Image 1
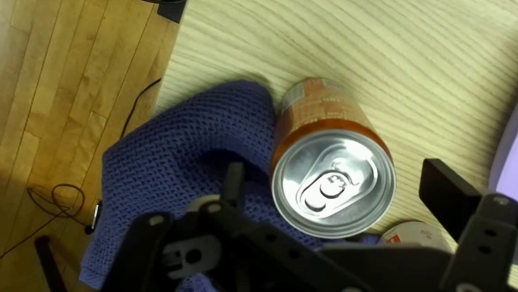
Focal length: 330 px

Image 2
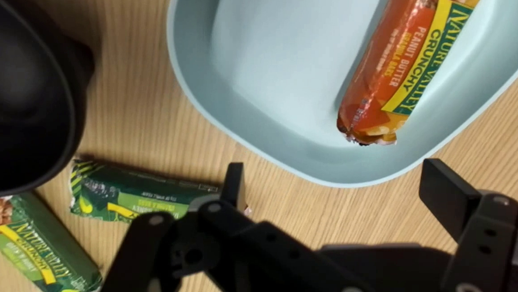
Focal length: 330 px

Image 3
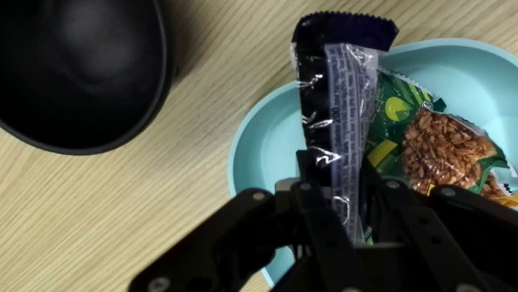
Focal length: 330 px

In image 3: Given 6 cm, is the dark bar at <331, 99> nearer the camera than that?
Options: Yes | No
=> No
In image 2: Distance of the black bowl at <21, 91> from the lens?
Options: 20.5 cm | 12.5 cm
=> 20.5 cm
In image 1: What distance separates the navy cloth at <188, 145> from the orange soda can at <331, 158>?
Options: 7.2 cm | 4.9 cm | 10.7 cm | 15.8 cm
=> 10.7 cm
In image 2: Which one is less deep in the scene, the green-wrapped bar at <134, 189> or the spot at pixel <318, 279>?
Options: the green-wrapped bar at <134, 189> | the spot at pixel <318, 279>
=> the spot at pixel <318, 279>
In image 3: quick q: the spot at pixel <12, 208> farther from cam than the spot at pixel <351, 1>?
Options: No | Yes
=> Yes
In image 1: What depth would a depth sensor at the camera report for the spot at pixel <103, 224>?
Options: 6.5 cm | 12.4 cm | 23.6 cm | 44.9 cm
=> 23.6 cm
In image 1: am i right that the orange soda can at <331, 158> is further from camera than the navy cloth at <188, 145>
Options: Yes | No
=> No
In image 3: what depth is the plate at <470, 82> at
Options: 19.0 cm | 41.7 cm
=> 19.0 cm
